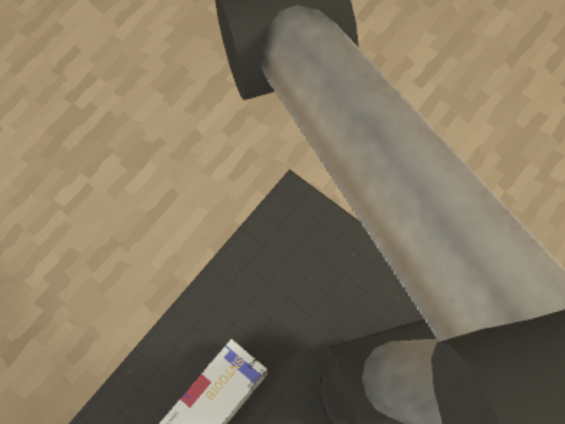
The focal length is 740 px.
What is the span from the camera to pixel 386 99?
1.306ft

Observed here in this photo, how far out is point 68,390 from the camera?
156.8 cm

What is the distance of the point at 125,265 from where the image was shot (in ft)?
5.457

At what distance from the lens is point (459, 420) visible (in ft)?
0.919

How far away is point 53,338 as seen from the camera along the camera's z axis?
1605 mm

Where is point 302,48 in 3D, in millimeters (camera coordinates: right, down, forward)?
(12, -99, 457)

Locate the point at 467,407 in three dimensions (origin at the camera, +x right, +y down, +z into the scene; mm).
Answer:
(65, 69, 264)

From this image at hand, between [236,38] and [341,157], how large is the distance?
149 mm

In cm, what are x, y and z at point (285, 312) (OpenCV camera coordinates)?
(0.3, 10.1, 74.6)

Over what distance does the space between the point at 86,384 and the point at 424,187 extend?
138.1cm

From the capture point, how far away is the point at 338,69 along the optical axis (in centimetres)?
42.8

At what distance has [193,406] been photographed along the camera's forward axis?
0.674 m

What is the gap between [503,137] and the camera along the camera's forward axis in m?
1.782

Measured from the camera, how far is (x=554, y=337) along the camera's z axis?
25.5 centimetres
